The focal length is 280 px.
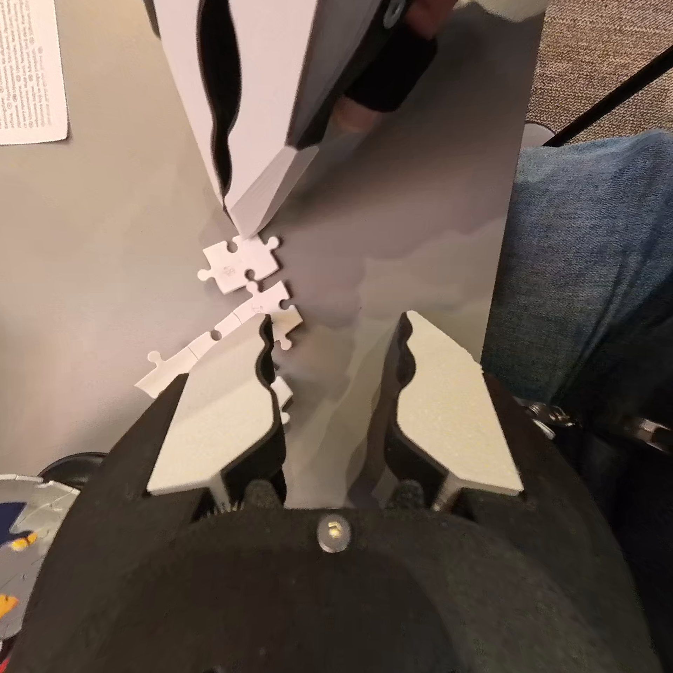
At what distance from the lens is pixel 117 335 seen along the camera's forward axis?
0.151m

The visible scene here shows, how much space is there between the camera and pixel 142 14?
13.5cm

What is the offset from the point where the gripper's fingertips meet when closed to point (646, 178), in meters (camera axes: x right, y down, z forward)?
(0.188, -0.086, 0.028)

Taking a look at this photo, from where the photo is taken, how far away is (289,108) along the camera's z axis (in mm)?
75

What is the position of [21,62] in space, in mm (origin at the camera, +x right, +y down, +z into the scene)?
(-155, -135, 139)

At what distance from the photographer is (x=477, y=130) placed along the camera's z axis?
13.7cm

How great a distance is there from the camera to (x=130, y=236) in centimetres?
14.6

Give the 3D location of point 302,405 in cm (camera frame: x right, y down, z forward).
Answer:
(-1.8, 3.7, 15.2)

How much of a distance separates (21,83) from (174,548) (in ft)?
0.740

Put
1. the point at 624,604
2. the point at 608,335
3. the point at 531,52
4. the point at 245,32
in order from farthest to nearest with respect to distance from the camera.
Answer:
the point at 608,335
the point at 531,52
the point at 245,32
the point at 624,604

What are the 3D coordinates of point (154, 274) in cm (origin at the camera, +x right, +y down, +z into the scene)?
(-9.5, -3.2, 14.7)

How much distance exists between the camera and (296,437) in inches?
6.06

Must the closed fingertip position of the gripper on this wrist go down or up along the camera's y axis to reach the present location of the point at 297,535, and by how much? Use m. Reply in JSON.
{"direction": "down", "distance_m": 0.045}

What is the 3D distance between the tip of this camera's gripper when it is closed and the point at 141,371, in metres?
0.110

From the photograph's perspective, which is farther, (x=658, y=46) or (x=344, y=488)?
(x=658, y=46)

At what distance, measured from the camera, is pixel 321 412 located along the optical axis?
0.498 ft

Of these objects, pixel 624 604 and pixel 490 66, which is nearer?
pixel 624 604

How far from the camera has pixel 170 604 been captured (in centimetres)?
4.1

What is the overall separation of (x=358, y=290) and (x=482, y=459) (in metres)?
0.098

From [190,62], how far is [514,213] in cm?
19.5

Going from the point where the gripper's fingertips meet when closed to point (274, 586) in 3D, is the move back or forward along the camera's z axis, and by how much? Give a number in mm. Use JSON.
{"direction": "back", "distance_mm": 100}

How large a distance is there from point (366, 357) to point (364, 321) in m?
0.019

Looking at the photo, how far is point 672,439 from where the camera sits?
107 mm

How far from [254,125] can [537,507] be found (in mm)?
120

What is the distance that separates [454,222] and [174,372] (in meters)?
0.165

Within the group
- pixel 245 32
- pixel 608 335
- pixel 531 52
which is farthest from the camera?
pixel 608 335

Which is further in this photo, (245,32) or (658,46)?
(658,46)
